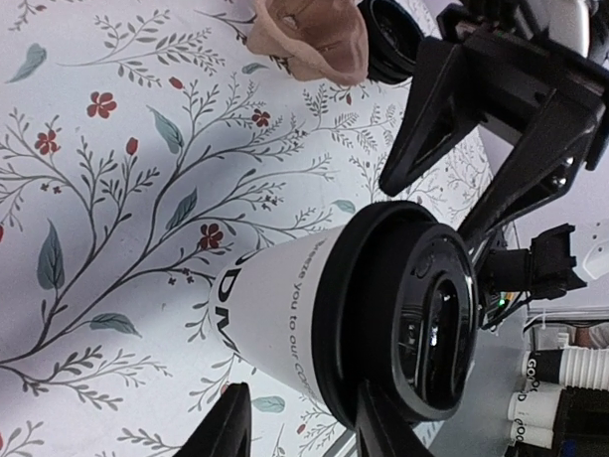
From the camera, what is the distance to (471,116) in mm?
172

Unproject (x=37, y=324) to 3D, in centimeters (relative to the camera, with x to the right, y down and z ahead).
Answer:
(-12.3, 4.5, 11.9)

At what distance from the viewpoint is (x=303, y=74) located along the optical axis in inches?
9.21

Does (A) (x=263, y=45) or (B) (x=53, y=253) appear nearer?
(B) (x=53, y=253)

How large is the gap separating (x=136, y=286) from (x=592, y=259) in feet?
1.468

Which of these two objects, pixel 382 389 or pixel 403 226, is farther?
pixel 403 226

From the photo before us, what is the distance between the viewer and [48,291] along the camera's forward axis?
125mm

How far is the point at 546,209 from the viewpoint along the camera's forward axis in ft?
1.800

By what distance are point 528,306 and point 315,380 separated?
2.418 feet

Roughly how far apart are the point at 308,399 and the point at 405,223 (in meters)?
0.162

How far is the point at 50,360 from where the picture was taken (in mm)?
120

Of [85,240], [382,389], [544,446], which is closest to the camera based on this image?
[382,389]

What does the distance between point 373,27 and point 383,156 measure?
4.69 inches

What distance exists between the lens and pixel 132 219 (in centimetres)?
15.7

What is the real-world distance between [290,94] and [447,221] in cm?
24.8

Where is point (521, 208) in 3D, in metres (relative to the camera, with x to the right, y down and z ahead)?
(0.103, -0.010, 0.138)

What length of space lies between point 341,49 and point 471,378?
1.412 feet

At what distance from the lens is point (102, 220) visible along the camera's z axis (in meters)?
0.147

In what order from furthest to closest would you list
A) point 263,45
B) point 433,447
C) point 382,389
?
point 433,447, point 263,45, point 382,389

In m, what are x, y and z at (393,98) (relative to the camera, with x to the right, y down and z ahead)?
(0.095, -0.138, 0.335)

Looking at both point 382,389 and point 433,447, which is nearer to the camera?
point 382,389

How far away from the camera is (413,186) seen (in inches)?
13.18

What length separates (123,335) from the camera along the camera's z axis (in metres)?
0.146
